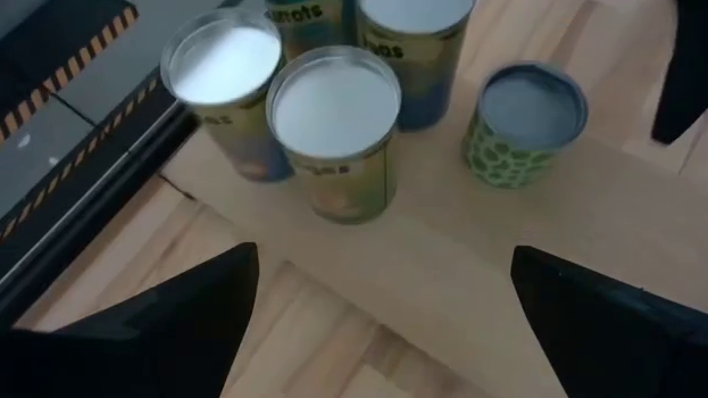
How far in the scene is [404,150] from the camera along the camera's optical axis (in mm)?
280

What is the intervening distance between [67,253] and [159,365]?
329mm

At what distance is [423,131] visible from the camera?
0.285m

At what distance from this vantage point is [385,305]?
0.784ft

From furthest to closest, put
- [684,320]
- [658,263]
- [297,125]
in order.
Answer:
[658,263] → [297,125] → [684,320]

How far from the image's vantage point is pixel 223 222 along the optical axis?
320 millimetres

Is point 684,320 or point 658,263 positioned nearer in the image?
point 684,320

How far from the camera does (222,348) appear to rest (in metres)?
0.084

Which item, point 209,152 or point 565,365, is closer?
point 565,365

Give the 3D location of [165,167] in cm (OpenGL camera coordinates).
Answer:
(-14.9, 2.5, -29.3)

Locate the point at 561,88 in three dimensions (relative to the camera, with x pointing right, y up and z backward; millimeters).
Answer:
(129, 69, -224)

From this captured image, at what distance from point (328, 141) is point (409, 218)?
0.106 meters

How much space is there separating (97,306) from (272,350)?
0.154 meters

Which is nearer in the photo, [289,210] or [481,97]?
[481,97]

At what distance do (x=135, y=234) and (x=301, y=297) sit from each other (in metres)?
0.160

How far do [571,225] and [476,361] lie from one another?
0.368 feet

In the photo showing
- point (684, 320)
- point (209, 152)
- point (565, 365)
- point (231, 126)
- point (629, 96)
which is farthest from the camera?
point (629, 96)

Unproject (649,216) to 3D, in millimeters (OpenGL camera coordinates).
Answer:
(202, -12, -245)

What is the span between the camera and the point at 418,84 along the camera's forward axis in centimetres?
23.4

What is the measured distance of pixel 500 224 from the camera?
25.2 centimetres

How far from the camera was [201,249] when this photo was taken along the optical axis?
313mm

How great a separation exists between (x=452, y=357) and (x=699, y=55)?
7.80 inches

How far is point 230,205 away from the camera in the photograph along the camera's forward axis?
0.905 feet
